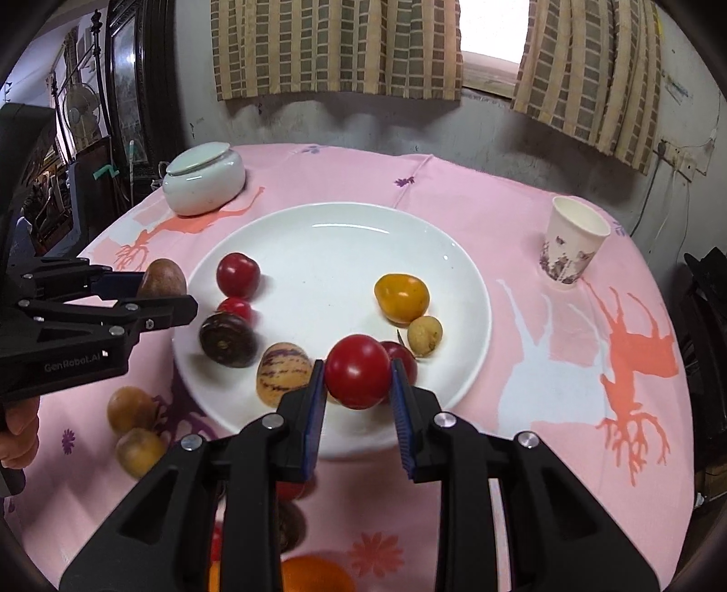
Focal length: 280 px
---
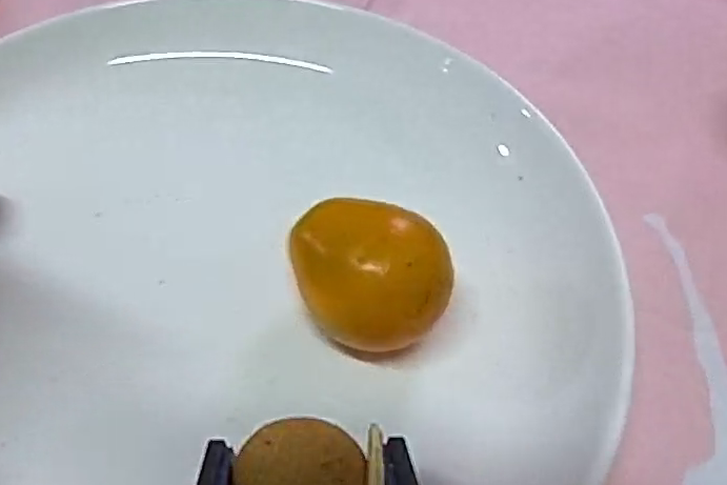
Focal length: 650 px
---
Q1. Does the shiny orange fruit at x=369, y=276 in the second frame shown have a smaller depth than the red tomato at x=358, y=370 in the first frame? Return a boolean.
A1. False

